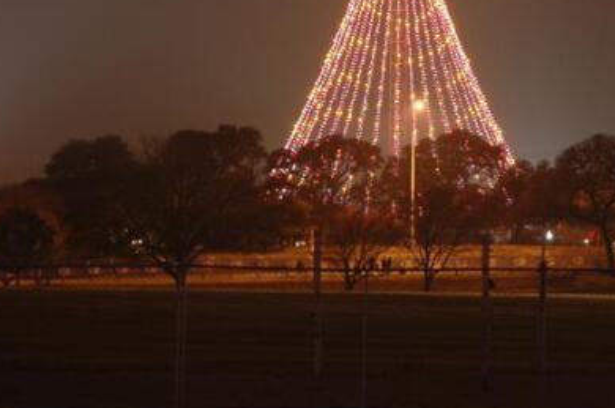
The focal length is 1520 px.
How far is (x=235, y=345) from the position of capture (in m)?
34.3

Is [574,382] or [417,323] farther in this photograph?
[417,323]

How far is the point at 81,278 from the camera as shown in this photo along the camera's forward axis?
77.7 metres

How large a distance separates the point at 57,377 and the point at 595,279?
4971cm

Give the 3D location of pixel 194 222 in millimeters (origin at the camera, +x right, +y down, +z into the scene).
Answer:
(-5411, 894, 73784)

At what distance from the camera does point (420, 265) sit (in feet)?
258

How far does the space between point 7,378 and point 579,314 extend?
24842mm

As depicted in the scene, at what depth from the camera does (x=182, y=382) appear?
21.8 metres

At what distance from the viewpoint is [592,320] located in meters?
44.6

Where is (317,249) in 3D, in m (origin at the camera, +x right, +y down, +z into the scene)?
(0.16, 0.69, 23.03)

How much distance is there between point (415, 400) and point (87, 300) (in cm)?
3354

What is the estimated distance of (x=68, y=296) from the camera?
189 feet

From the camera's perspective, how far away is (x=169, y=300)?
52.7m

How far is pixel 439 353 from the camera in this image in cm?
3203

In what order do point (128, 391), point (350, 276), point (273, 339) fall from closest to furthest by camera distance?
point (128, 391)
point (273, 339)
point (350, 276)

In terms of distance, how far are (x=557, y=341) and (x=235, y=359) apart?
941cm

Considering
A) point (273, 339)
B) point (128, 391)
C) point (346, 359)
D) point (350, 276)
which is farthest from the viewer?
point (350, 276)

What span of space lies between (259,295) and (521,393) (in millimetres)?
32538

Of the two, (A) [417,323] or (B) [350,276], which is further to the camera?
(B) [350,276]

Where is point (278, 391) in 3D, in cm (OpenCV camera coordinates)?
(-46, 299, 2461)

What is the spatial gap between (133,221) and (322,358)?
45732 millimetres

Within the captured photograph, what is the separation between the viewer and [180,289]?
21755mm
